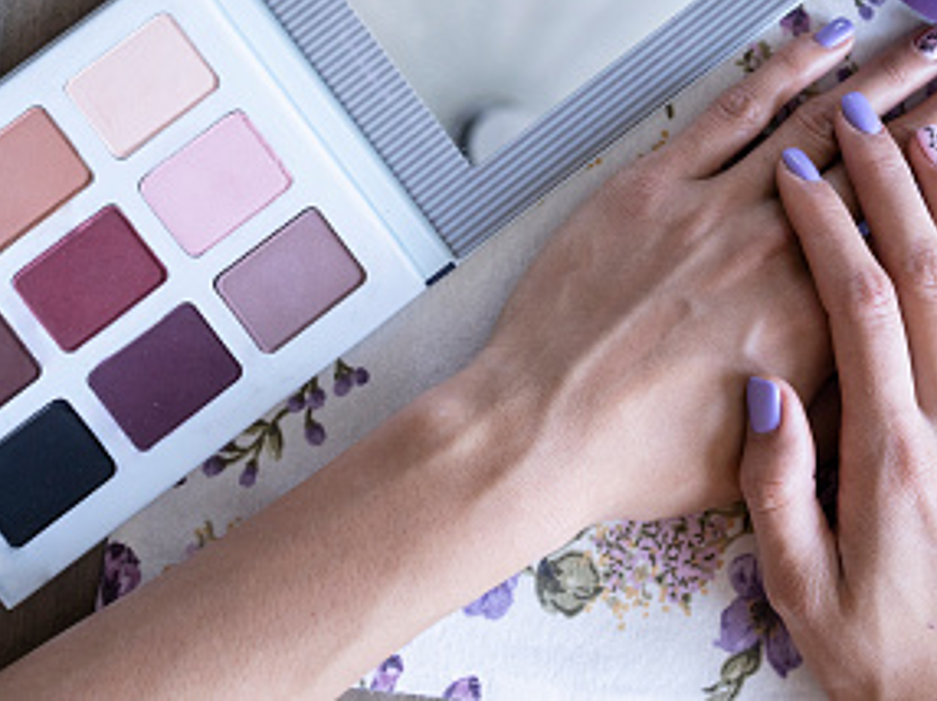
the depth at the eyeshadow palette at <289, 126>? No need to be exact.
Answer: 0.58 m.
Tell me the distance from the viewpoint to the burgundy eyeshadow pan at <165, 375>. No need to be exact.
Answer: 0.58 m.
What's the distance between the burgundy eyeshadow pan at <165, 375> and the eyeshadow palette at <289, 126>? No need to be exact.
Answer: 0.07 m.
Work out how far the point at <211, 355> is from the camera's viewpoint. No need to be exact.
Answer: 0.58 m.
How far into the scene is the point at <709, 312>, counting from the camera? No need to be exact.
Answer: 0.59 m.
